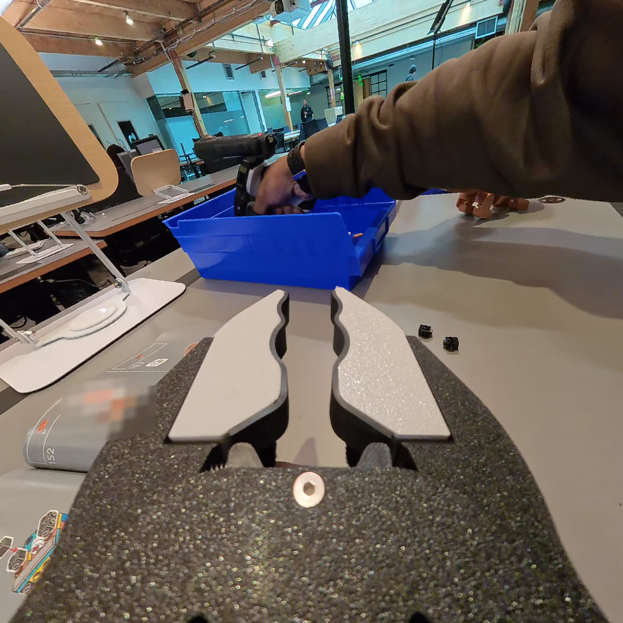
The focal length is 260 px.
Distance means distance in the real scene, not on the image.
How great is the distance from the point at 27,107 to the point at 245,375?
0.523 m

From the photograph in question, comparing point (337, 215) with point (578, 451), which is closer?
point (578, 451)

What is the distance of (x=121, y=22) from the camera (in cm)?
495.8

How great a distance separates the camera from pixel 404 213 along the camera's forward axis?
0.519m

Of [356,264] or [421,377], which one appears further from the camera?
[356,264]

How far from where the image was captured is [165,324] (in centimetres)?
35.0

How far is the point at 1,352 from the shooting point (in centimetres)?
36.1

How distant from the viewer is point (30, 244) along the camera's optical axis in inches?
64.52

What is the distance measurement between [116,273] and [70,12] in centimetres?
735.7

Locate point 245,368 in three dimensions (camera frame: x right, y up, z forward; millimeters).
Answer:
(-21, -18, 81)

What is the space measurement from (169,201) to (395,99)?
5.946 ft

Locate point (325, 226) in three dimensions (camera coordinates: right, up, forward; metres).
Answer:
(0.015, 0.089, 0.276)

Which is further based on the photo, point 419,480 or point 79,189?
point 79,189

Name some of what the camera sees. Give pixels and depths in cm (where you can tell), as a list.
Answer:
- brown sleeve (455, 128): 27.2 cm
- large open office (236, 101)
- blue bin (276, 249): 33.0 cm
- brown lego model (485, 204): 40.8 cm
- printed instruction booklet (67, 438): 19.0 cm
- broad grey table (505, 303): 26.2 cm

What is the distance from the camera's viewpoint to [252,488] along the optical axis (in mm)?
50

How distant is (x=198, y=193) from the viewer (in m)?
1.794

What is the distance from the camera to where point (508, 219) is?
409 millimetres

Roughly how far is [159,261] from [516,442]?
63.3cm
